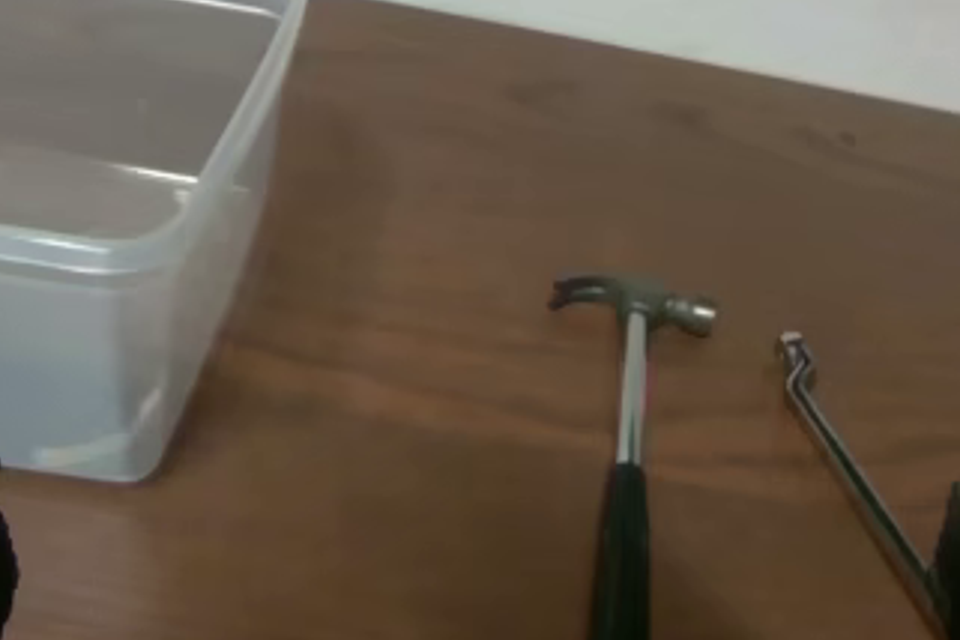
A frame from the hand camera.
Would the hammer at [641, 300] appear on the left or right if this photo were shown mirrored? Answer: left
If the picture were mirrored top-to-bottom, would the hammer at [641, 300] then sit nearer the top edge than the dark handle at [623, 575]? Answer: no
